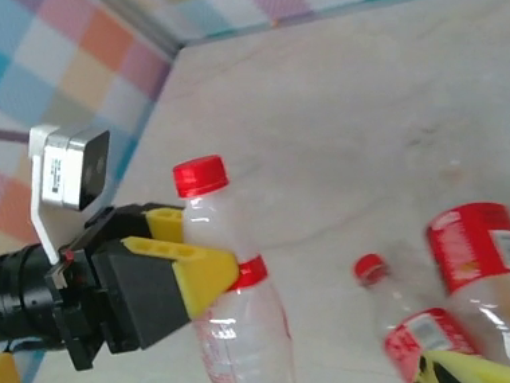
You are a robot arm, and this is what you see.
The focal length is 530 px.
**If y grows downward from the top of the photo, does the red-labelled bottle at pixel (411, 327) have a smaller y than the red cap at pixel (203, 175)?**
No.

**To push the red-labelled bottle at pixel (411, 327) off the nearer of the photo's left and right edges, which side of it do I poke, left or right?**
Left.

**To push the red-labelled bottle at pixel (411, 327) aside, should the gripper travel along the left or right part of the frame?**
Right.

